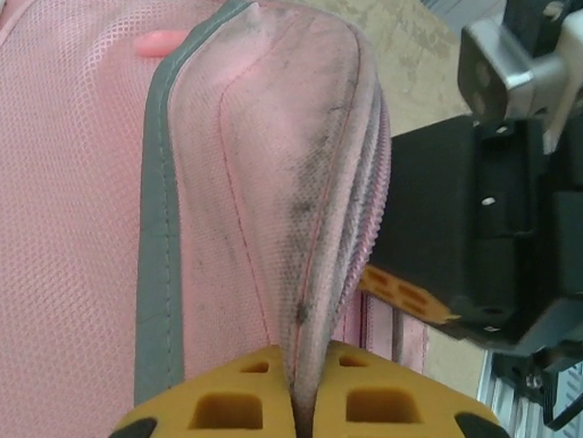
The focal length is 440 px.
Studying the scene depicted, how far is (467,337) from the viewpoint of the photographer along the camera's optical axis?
0.141 meters

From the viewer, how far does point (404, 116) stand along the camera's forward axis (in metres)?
0.417

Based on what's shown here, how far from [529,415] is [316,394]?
0.389m

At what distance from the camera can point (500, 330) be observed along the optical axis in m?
0.129

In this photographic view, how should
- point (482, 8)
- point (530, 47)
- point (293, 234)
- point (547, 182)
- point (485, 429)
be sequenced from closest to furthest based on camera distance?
point (485, 429)
point (293, 234)
point (547, 182)
point (530, 47)
point (482, 8)

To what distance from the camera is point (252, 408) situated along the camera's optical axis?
73 mm

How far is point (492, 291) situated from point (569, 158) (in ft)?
0.123

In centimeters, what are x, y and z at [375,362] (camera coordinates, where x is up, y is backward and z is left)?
(-2.6, -8.0, -1.5)

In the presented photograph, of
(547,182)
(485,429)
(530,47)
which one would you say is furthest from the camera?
(530,47)

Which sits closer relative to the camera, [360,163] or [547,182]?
[360,163]

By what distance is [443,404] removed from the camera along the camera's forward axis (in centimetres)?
6.6

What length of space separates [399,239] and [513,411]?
329mm

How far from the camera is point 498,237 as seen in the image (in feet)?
0.390

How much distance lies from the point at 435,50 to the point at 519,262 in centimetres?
42.2

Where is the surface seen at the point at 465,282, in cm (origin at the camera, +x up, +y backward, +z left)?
(-1.6, -11.2, -4.4)

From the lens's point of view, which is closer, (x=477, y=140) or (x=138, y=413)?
(x=138, y=413)

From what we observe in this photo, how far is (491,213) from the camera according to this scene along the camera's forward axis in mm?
122

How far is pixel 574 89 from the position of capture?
0.489 ft

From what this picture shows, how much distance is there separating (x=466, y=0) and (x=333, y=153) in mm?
564

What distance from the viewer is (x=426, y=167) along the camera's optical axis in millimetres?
126

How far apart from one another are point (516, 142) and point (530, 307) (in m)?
0.050

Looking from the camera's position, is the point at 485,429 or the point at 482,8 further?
the point at 482,8

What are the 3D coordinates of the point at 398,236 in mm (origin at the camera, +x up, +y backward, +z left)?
(-5, -123, -30)
